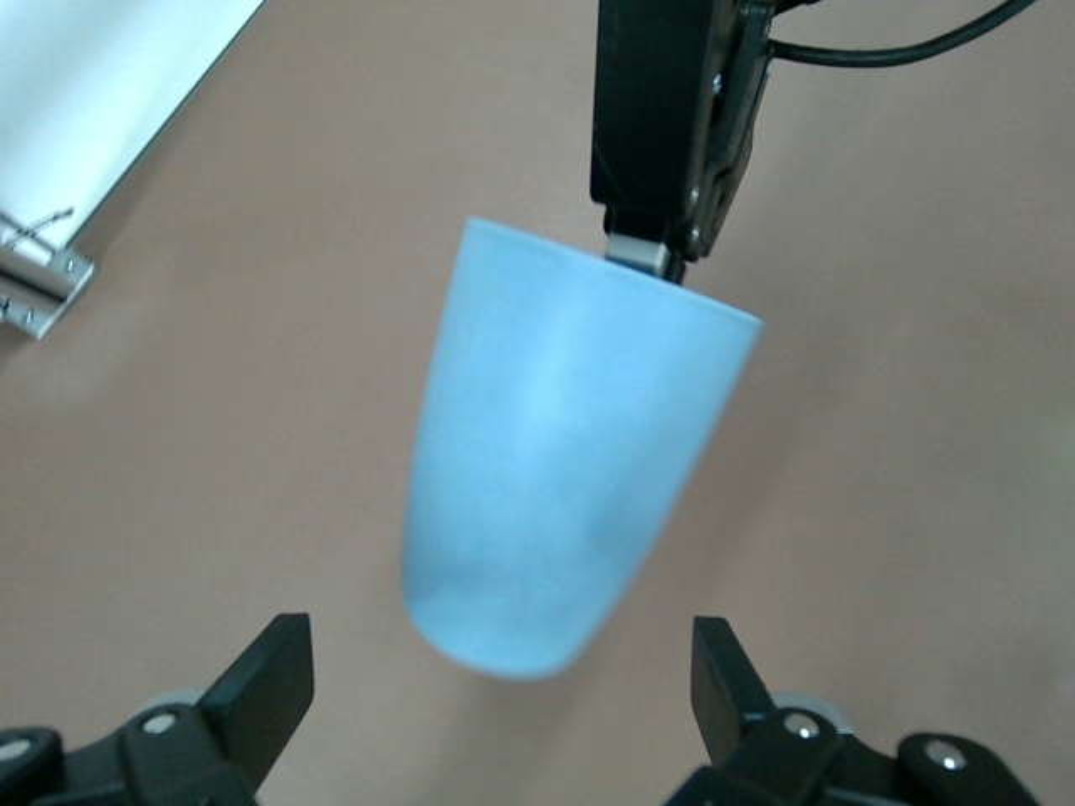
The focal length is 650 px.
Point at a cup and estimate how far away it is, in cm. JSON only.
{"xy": [583, 373], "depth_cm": 19.3}
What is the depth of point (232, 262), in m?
0.600
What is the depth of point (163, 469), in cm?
57.2
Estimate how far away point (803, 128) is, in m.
0.632
